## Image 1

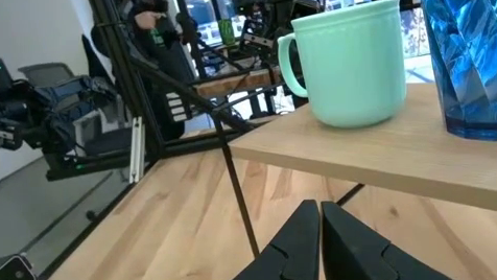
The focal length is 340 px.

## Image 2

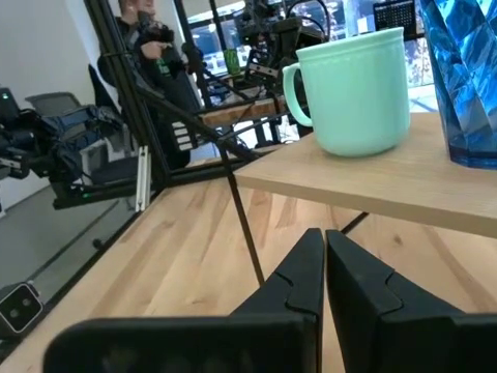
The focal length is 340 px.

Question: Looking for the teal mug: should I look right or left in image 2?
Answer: right

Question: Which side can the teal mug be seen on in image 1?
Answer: right

